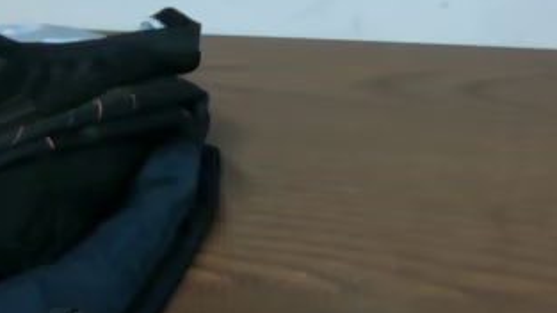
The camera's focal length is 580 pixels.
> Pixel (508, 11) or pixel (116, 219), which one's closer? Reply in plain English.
Looking at pixel (116, 219) and pixel (508, 11), what sits nearer the lens is pixel (116, 219).
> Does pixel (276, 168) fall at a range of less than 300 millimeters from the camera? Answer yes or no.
No
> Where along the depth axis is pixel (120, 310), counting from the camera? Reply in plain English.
The z-distance from the camera to pixel (120, 310) is 277 millimeters.
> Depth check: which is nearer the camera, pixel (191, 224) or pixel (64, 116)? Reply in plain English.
Out of pixel (191, 224) and pixel (64, 116), closest to the camera is pixel (64, 116).
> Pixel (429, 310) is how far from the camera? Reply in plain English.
From where the picture was taken, pixel (429, 310) is about 306 millimeters away.
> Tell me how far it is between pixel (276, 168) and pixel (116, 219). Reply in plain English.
The direct distance between pixel (276, 168) and pixel (116, 219) works out to 152 millimeters.
